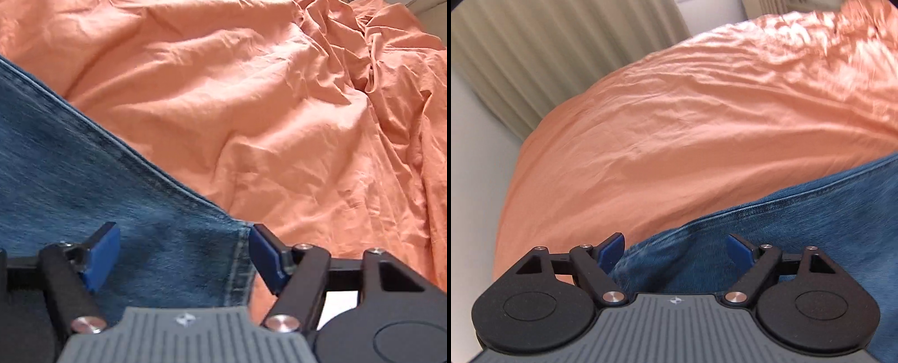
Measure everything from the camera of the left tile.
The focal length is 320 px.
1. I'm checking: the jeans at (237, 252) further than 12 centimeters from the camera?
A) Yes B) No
A
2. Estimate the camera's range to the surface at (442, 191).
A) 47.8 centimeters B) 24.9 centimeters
A
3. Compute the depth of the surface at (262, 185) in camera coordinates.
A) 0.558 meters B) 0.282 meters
B
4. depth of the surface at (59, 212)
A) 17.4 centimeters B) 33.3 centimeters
A
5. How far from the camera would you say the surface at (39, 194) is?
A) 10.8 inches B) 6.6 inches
B
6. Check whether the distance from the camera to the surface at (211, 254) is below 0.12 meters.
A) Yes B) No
B
